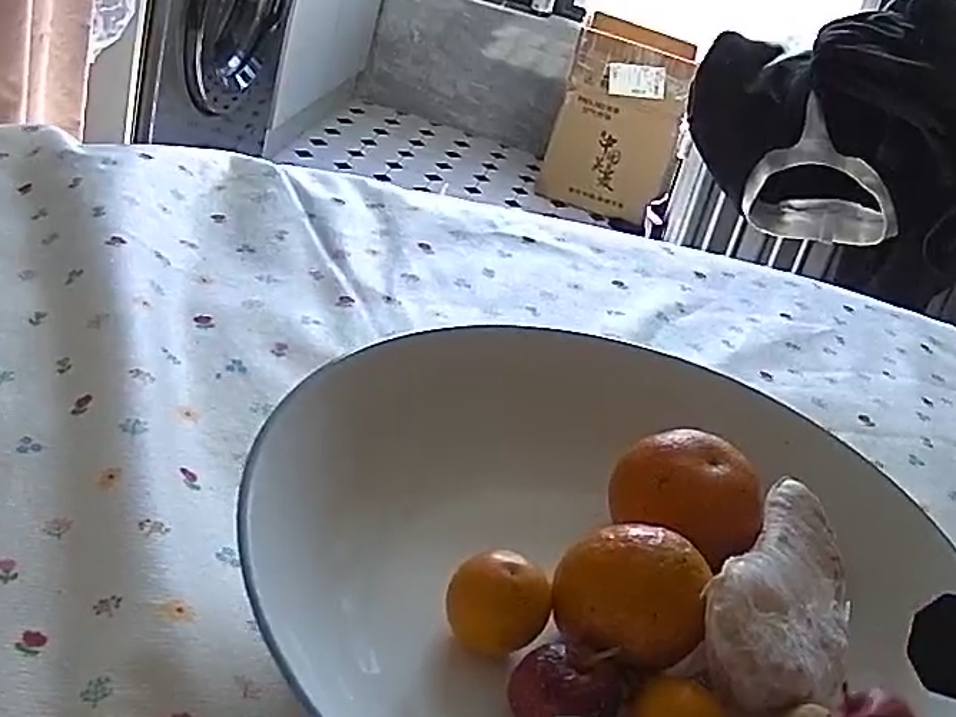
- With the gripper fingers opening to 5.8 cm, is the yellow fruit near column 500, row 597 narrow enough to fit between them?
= Yep.
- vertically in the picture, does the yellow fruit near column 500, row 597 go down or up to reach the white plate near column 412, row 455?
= up
